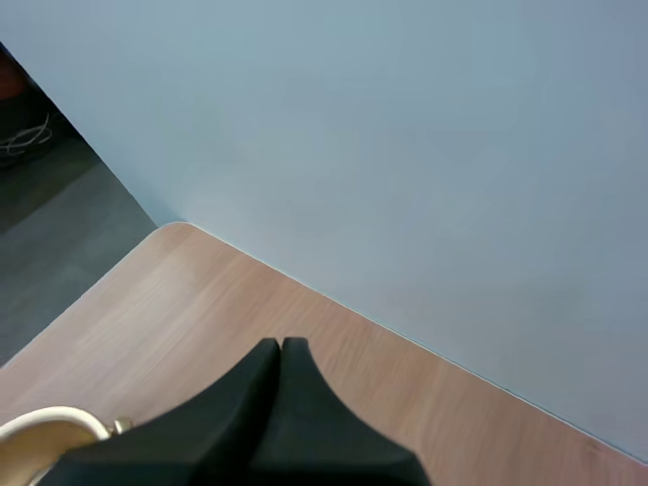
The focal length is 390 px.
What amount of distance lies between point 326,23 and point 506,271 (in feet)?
0.55

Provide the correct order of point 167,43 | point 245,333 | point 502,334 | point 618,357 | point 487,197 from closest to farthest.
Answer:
point 487,197
point 618,357
point 167,43
point 502,334
point 245,333

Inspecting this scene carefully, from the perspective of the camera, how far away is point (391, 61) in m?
0.17

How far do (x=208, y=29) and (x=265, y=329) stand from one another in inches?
11.70

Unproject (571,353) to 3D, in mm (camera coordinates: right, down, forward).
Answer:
(160, 70, 254)

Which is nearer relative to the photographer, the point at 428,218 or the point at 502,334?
the point at 428,218

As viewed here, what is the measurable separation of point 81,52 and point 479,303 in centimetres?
39.4

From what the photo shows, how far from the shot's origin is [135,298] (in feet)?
1.60

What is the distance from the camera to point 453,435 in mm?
336

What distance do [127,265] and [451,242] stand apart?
0.44 m

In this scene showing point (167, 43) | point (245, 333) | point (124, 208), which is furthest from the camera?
point (124, 208)

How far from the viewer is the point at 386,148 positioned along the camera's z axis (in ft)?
0.70

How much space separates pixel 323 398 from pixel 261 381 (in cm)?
1.6

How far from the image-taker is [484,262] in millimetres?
238

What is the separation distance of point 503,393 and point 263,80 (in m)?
0.33

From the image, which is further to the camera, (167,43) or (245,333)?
(245,333)

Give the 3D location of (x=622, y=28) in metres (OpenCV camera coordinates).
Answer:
(0.090, -0.066, 0.118)

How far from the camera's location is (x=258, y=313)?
44.4cm

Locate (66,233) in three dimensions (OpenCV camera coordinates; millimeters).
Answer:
(-1182, -62, 1765)

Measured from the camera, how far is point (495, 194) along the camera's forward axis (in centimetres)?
19.4

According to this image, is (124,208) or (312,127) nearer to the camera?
(312,127)

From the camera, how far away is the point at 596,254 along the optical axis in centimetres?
18.4

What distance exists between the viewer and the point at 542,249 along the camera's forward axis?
7.97 inches
